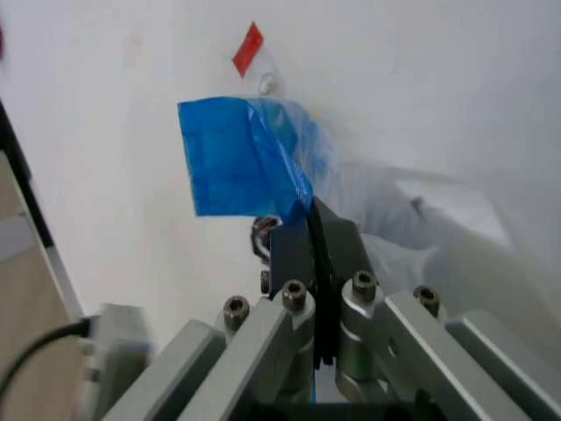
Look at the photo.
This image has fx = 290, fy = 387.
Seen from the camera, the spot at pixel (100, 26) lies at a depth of 53.2 cm.
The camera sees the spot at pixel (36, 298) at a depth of 176.3 cm.
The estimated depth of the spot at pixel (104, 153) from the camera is 60.7 cm.
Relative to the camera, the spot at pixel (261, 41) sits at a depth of 36.2 cm.
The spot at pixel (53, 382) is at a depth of 170.5 cm.
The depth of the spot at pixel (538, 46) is 22.9 cm.
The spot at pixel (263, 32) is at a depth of 35.9 cm.
